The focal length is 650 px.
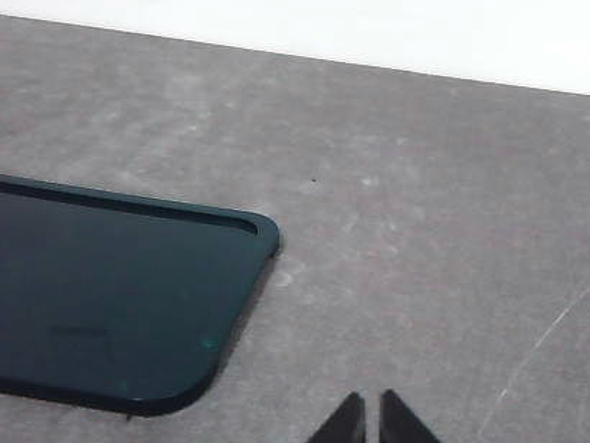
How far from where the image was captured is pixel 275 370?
0.976 feet

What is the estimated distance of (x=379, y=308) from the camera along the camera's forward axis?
1.112 ft

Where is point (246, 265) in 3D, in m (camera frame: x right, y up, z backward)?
(-0.026, -0.024, -0.362)

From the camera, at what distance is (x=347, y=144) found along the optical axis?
1.722 feet

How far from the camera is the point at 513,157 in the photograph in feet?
1.71

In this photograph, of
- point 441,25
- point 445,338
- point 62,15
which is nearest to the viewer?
point 445,338

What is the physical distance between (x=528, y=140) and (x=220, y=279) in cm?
33.2

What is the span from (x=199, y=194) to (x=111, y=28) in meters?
0.39

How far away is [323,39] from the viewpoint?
2.296 ft

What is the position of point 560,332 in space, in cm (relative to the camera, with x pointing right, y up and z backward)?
(13.9, -5.8, -32.6)

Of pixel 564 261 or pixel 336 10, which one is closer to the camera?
pixel 564 261

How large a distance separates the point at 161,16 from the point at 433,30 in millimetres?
290

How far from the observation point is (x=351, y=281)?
36.1 cm

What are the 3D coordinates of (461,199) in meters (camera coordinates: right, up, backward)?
(0.118, 0.016, -0.452)

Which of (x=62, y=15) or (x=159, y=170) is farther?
(x=62, y=15)

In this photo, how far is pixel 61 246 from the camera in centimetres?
37.3

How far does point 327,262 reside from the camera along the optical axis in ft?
1.23

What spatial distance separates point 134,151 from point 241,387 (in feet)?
0.84

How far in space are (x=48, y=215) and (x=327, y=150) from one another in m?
0.21

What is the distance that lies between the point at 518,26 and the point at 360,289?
0.42 m

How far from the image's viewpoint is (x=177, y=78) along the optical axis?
24.93 inches

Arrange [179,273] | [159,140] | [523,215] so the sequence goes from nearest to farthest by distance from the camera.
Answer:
[179,273] < [523,215] < [159,140]

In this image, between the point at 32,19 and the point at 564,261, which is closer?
the point at 564,261
